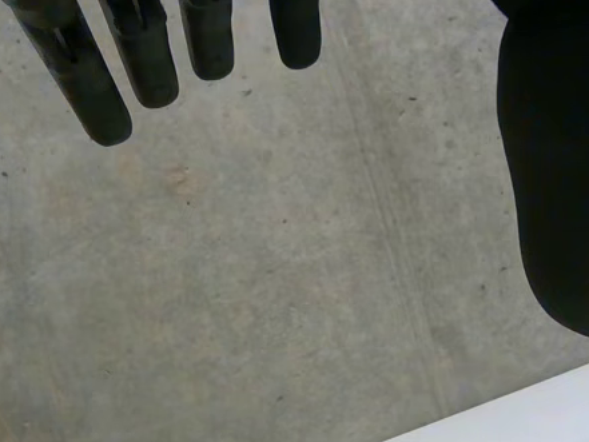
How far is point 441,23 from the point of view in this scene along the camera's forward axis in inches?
28.20

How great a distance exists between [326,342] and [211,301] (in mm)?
158

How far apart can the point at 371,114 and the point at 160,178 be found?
0.286 metres

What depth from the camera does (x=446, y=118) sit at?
2.336 feet

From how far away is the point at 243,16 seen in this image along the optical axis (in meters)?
0.683

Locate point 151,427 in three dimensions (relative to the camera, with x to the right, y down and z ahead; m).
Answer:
(-0.179, 0.260, 0.648)

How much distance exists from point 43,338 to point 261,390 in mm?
275

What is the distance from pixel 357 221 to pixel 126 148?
0.306m

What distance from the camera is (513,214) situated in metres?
0.719

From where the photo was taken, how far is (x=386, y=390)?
68.7 cm

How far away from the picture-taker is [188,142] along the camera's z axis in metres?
0.668

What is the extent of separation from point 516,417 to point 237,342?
0.360m

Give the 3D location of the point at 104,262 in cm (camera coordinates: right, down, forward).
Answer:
(-23.4, 5.1, 65.0)

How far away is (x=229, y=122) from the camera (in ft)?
2.216

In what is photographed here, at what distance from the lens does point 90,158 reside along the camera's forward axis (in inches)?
25.70

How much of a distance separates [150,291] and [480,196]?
45.4cm

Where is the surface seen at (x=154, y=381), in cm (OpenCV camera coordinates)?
(-17.5, 20.1, 65.1)

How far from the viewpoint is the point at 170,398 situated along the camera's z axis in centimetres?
65.2
